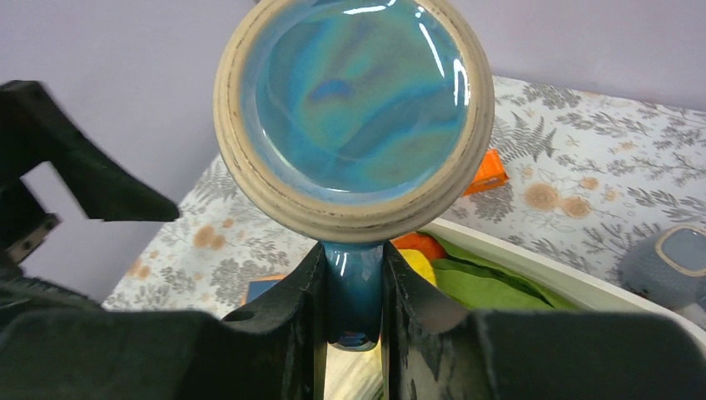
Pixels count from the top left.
Say which is nearer to the lens: point (314,87) or point (643,248).
point (314,87)

in the picture how much farther away point (112,115) is than point (381,111)
approx. 52.6 centimeters

Is point (301,372) further away from the camera than point (39,294)?
no

Less than 20 centimeters from the camera: is that where point (279,219) is?
yes

Any idea how far point (279,219) is from point (39,294)?
approx. 16.3 centimeters

how far apart point (314,87) and point (643,248)
approx. 37.8 centimeters

